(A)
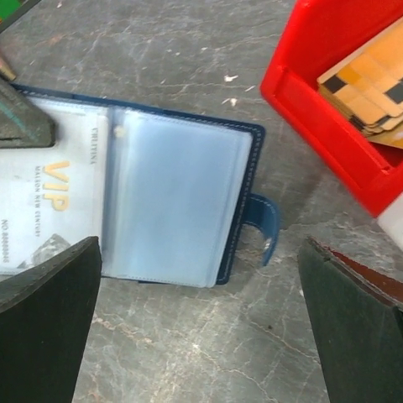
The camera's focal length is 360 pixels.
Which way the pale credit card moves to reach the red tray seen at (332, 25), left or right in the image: right.
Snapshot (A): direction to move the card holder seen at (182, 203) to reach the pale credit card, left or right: left
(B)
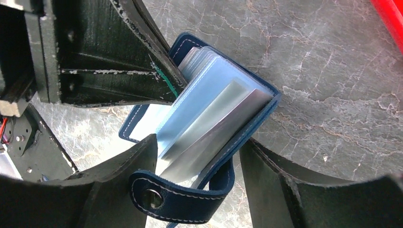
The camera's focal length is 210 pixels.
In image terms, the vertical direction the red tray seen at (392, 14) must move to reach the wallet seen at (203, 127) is down.
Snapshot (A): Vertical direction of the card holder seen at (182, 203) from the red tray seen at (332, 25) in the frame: down
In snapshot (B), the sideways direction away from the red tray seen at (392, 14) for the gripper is left.
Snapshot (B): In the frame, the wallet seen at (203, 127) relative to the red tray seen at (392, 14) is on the left.
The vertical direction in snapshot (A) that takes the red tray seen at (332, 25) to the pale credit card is down.
